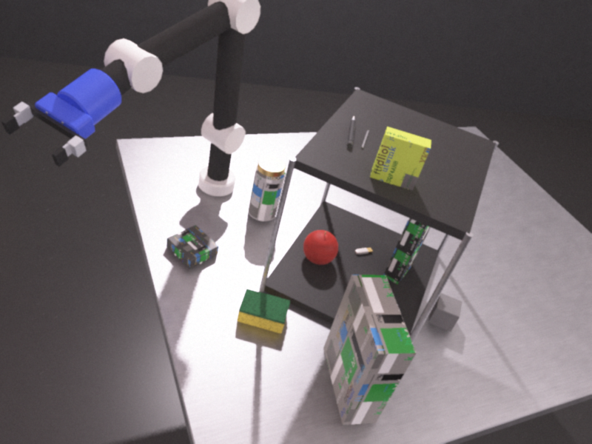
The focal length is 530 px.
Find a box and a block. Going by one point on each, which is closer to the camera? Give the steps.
Box: at (400, 158), depth ≈ 86.5 cm
Block: at (445, 312), depth ≈ 109.6 cm
Compare the depths: 86.5 < 109.6
Closer: box
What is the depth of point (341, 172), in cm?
89.3
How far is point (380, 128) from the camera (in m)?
1.039
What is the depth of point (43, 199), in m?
2.250
